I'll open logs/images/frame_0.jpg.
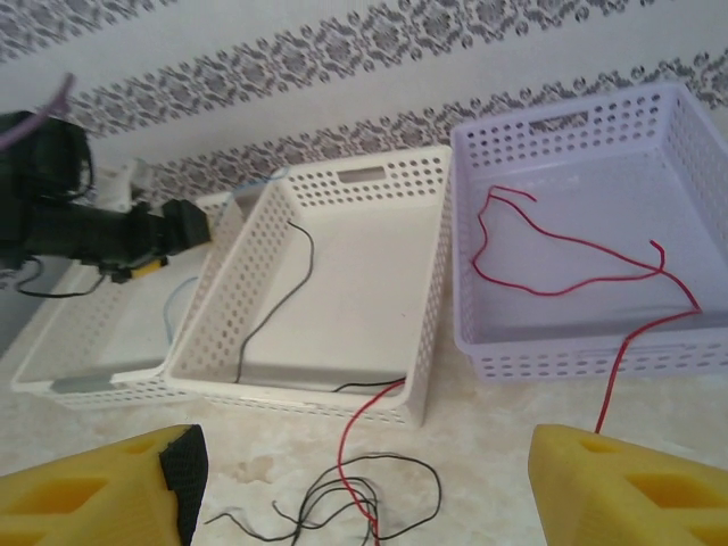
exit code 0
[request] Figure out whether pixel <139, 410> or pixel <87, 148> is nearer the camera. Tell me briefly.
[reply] It's pixel <87, 148>.
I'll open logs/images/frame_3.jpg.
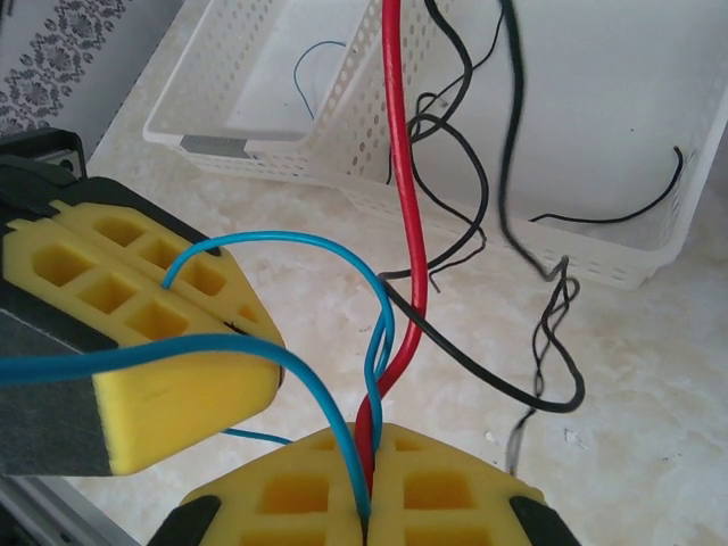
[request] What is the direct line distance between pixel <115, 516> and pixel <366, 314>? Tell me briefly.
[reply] Around 288 mm.
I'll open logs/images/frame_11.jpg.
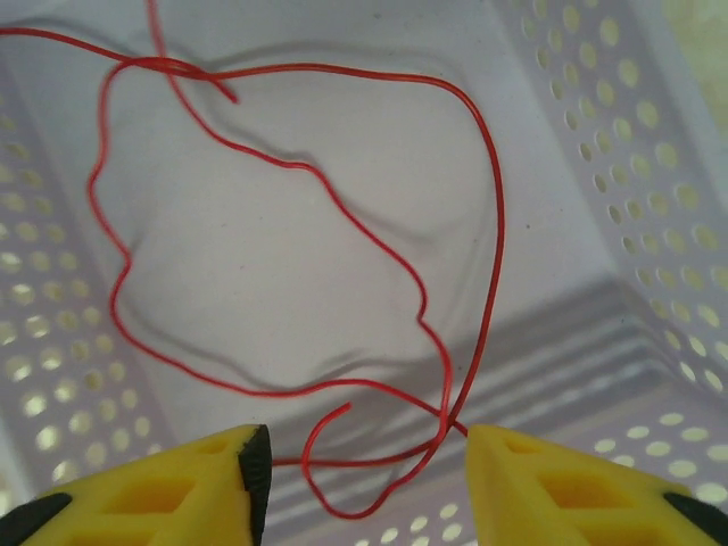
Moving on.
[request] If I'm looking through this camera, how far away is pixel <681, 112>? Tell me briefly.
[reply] Its depth is about 131 mm.
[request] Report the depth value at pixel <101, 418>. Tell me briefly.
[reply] Roughly 193 mm from the viewpoint.
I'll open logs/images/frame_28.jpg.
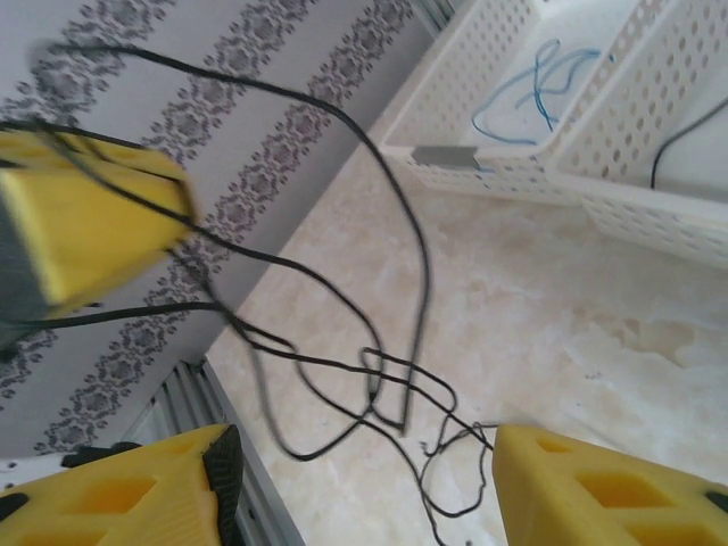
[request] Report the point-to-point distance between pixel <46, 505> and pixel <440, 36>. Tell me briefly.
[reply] roughly 790 mm
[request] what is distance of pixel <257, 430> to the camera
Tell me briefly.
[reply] Its depth is about 491 mm.
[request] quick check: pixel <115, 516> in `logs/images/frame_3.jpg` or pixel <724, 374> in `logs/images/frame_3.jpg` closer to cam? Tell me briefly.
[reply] Pixel <724, 374> in `logs/images/frame_3.jpg` is closest.
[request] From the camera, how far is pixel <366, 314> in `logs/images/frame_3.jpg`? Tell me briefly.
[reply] 375 mm from the camera.
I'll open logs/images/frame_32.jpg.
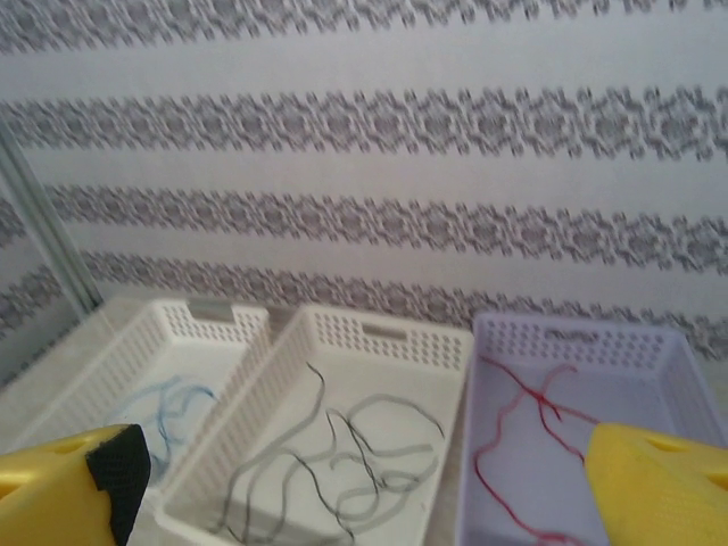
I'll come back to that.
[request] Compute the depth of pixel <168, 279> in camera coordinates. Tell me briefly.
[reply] 804 mm, roughly.
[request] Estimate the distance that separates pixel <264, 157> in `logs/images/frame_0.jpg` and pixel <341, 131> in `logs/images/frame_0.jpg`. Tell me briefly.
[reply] ~134 mm
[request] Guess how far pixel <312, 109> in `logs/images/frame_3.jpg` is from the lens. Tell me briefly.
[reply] Depth: 483 mm.
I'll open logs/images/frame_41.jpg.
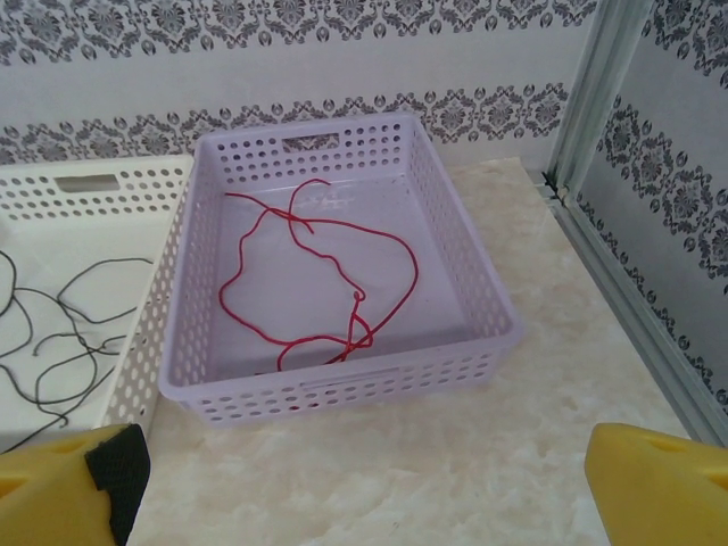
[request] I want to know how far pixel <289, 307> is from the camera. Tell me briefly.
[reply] Approximately 437 mm.
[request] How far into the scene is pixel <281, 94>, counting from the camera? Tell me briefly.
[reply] Estimated at 504 mm.
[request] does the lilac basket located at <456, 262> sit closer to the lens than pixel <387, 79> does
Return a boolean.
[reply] True
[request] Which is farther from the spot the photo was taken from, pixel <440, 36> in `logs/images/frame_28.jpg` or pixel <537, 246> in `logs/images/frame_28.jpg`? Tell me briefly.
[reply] Pixel <440, 36> in `logs/images/frame_28.jpg` is further.
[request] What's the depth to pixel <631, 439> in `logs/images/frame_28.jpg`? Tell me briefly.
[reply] I'd say 257 mm.
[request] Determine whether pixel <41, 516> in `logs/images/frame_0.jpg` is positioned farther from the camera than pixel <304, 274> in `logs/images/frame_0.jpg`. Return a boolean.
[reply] False
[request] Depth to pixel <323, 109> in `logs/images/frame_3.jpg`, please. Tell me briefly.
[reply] 362 mm or so.
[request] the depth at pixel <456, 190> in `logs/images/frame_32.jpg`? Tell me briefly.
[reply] 544 mm.
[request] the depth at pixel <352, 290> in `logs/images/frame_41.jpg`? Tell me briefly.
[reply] That's 450 mm.
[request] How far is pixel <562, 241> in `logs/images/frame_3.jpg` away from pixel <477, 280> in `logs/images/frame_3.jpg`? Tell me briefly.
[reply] ~100 mm
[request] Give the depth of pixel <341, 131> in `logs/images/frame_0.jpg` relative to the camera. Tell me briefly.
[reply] Somewhere near 621 mm.
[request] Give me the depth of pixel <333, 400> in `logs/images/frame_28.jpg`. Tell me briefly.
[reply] Somewhere near 438 mm.
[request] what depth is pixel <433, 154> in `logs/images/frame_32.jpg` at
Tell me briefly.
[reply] It's 526 mm away.
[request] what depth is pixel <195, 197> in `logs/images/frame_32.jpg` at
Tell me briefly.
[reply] The depth is 674 mm.
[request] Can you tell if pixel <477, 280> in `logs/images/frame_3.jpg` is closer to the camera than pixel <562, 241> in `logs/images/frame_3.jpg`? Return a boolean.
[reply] False
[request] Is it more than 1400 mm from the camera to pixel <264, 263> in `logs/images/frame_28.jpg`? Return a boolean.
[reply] False
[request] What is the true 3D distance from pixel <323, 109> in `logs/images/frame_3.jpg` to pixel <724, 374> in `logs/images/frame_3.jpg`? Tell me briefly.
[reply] About 333 mm apart.
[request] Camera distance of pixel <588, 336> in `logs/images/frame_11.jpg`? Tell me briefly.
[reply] Estimated at 211 mm.
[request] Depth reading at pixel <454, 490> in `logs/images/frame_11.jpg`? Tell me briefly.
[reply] About 212 mm.
